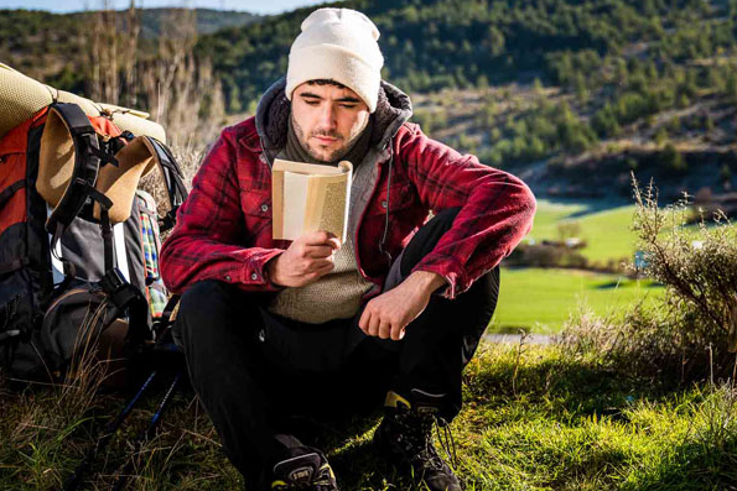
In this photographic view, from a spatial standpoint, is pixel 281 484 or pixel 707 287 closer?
pixel 281 484

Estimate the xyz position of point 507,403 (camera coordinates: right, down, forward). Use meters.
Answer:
(0.58, 0.66, 3.26)

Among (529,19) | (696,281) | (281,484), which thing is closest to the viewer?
(281,484)

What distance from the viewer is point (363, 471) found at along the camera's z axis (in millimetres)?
2573

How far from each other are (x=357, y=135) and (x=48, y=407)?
5.12 ft

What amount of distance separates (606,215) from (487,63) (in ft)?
81.6

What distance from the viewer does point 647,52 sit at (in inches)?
1995

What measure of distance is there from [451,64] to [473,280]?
168 feet

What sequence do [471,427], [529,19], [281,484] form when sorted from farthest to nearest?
[529,19], [471,427], [281,484]

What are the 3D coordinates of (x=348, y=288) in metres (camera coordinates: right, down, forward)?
(-0.06, 0.13, 2.37)

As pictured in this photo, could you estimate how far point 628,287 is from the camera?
5134 millimetres

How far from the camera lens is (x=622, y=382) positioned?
356 cm

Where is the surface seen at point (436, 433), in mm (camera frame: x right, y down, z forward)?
(251, 695, 2867)

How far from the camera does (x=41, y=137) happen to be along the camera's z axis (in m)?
3.06

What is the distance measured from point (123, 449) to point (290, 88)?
4.56 feet

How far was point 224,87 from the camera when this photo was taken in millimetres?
38206

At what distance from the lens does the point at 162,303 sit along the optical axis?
11.7ft

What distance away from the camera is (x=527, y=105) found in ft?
150

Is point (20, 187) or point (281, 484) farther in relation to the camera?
point (20, 187)

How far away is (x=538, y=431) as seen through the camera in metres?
2.96

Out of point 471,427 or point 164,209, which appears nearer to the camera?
point 471,427

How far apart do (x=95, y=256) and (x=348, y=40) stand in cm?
156

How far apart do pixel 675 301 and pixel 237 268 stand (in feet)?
8.44
